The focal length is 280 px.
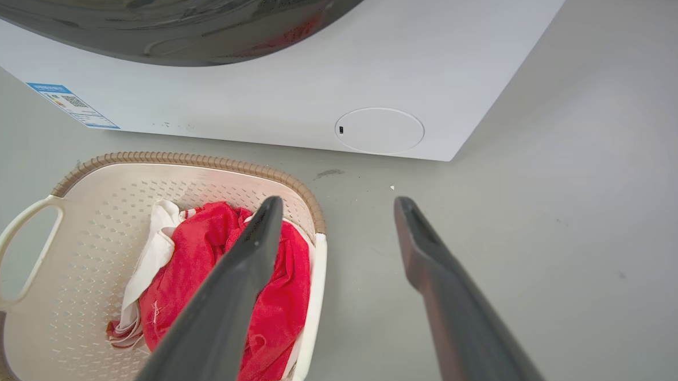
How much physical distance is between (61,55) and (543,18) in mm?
485

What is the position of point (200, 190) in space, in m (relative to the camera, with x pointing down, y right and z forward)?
(0.000, -0.180, 0.360)

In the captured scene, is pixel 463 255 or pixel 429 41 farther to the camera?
pixel 463 255

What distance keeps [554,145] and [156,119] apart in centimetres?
62.5

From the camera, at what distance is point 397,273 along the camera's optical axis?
388 mm

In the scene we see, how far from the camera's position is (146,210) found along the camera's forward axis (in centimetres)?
38.1

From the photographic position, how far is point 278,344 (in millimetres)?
302

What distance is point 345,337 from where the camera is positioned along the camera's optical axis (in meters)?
0.358

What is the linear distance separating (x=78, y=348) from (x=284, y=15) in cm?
40.4

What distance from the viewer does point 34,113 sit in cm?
52.6

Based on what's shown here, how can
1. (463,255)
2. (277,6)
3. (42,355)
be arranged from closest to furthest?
(277,6) → (42,355) → (463,255)

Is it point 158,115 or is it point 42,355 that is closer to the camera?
point 42,355

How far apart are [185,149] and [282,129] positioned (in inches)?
7.88

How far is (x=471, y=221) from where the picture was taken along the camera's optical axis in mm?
413

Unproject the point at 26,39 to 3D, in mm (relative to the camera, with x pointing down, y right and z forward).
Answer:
(-168, -348, 285)

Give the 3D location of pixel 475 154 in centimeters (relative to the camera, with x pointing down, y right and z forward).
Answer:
(-5.7, 21.6, 45.3)

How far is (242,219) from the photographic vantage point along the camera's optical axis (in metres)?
0.369

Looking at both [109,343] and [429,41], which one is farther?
[109,343]

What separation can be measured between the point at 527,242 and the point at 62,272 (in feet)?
1.928

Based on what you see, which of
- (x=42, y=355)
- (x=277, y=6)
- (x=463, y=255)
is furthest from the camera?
(x=463, y=255)

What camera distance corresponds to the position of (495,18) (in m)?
0.207

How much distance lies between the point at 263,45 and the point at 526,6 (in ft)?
0.624

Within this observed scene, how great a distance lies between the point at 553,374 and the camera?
33.4 cm
